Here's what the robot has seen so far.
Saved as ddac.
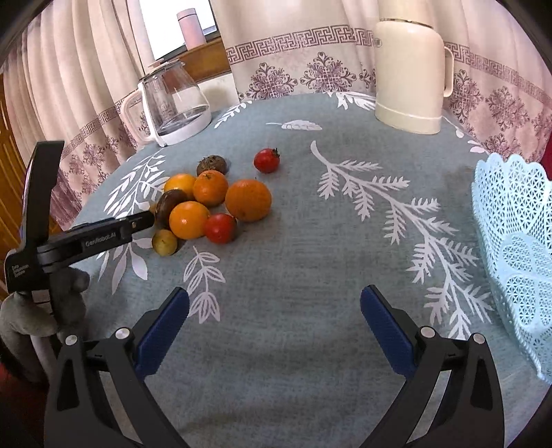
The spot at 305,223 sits 17.6 centimetres from the camera.
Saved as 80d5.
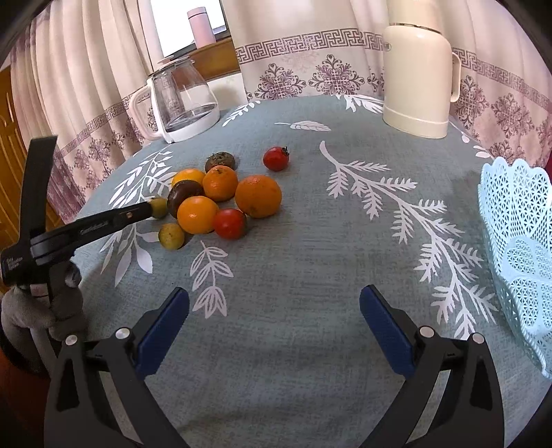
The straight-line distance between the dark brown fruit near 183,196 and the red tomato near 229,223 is 6.5 centimetres.
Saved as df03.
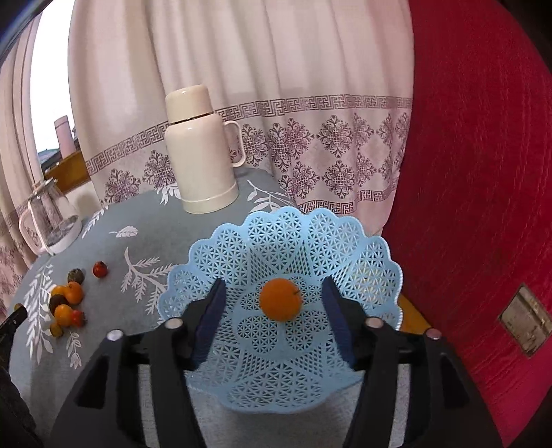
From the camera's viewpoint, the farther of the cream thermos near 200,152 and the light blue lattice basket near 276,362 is the cream thermos.
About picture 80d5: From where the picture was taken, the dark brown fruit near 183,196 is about 19.6 centimetres away.
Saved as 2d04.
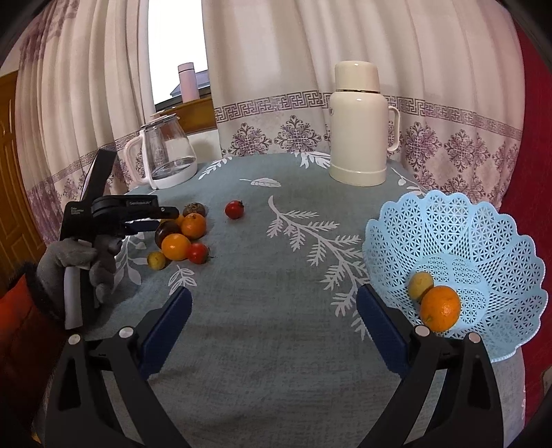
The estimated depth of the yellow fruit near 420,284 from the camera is 15.1 centimetres.
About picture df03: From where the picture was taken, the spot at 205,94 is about 31.7 centimetres away.
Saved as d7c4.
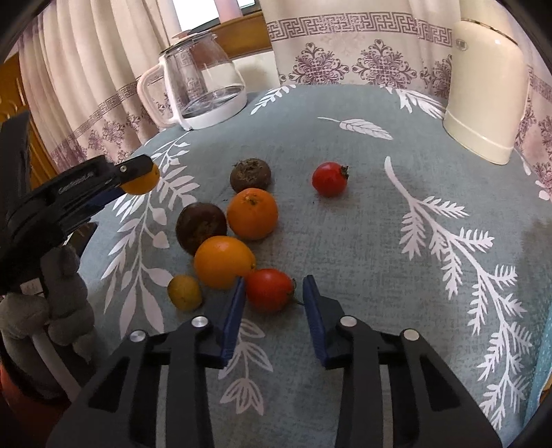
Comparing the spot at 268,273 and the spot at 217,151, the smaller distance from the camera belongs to the spot at 268,273.
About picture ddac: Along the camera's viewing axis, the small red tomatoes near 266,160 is 23.0 centimetres out.
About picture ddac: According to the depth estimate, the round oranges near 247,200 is 17.3 centimetres from the camera.
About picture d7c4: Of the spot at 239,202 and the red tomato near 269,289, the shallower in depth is the red tomato near 269,289.
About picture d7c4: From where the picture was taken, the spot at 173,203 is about 22.4 centimetres away.
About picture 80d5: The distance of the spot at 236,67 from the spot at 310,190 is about 53.9 centimetres.
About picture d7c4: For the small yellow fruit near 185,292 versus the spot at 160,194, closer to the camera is the small yellow fruit near 185,292.
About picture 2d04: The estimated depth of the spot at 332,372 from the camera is 12.7 centimetres.
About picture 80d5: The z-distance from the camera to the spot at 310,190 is 20.4 centimetres.
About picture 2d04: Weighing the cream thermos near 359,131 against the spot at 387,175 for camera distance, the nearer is the cream thermos near 359,131.
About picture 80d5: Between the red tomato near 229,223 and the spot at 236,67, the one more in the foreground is the red tomato near 229,223.
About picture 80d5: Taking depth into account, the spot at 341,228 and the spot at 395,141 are 18.6 centimetres apart.
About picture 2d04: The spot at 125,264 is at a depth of 26.4 centimetres.
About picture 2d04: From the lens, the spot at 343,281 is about 20.3 centimetres away.
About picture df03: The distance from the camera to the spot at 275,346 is 17.0 centimetres.
